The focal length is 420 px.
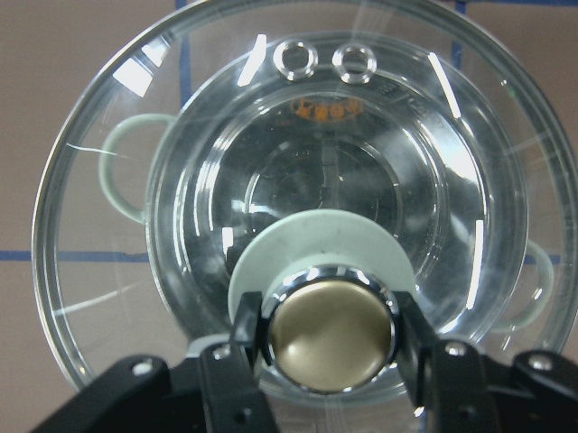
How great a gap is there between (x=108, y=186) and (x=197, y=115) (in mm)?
99

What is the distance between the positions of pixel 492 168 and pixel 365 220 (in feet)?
0.296

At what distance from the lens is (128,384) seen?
0.320 feet

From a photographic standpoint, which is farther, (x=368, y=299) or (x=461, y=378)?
(x=368, y=299)

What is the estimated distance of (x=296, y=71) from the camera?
19.1 centimetres

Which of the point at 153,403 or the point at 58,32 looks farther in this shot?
the point at 58,32

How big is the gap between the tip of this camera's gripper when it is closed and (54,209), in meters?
0.122

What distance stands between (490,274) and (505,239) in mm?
20

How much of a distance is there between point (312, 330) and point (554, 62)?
1.250 ft

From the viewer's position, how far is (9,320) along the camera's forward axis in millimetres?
405

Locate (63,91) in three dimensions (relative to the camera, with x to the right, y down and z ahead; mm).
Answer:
(-205, -109, 371)

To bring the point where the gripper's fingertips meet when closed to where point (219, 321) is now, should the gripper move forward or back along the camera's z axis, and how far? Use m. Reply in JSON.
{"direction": "forward", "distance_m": 0.062}

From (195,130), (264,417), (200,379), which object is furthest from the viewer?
(195,130)

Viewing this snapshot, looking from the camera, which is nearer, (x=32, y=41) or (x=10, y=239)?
(x=32, y=41)

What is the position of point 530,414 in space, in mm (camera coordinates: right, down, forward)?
(54, 46, 97)

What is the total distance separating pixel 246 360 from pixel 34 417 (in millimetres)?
439

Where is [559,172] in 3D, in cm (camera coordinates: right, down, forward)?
(12.0, -1.9, 19.2)

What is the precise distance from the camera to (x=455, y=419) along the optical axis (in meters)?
0.078

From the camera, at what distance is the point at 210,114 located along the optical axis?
19.4cm

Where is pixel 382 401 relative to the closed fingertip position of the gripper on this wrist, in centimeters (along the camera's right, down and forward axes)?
(3.6, 6.4, 7.3)

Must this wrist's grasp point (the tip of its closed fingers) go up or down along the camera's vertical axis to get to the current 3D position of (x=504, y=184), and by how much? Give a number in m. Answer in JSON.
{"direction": "up", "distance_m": 0.053}

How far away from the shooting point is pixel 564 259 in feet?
0.689

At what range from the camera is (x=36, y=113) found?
1.224 ft

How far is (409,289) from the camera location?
157 mm

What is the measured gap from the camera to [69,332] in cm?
18.9

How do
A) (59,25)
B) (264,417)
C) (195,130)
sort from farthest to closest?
1. (59,25)
2. (195,130)
3. (264,417)

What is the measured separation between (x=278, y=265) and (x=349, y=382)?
0.044m
